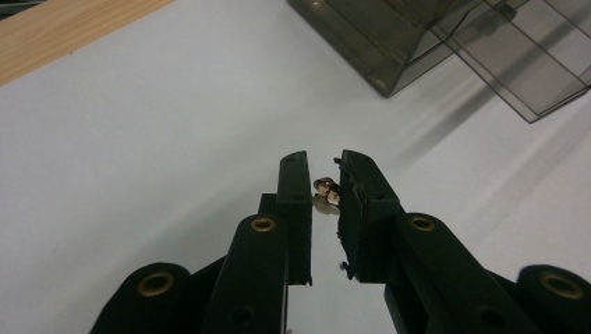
(1) Find the depth of the spot at pixel (264, 180).
Solution: About 8.4 inches
(2) Next: the spot at pixel (244, 230) or the spot at pixel (432, 137), which is closer to the camera?
Solution: The spot at pixel (244, 230)
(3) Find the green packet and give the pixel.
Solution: Not in frame
(4) how far apart the white table at pixel (140, 173) and the spot at pixel (467, 226)
Solution: About 9.0 inches
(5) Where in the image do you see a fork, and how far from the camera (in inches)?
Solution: Not in frame
